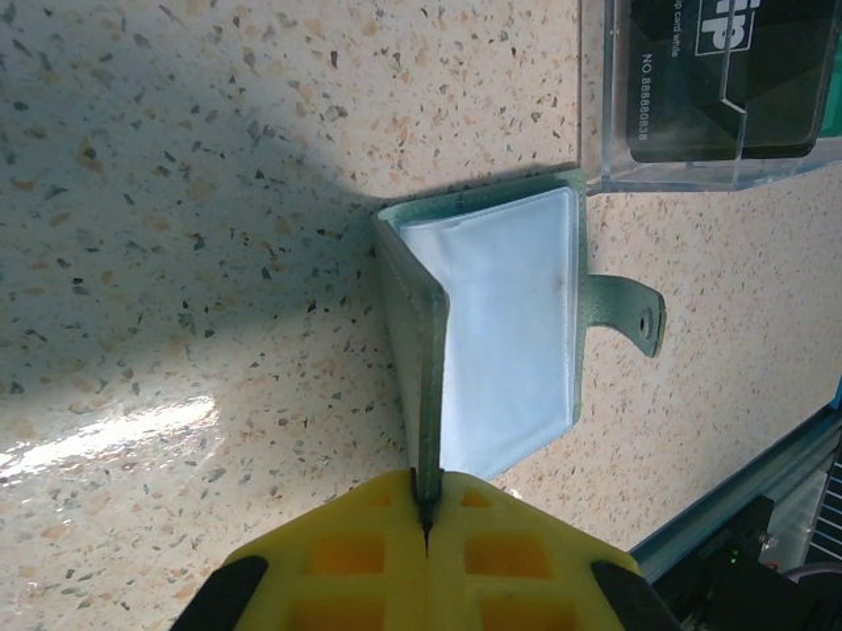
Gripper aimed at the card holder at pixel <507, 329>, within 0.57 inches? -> No
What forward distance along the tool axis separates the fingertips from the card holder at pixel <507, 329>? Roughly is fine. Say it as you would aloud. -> Three inches
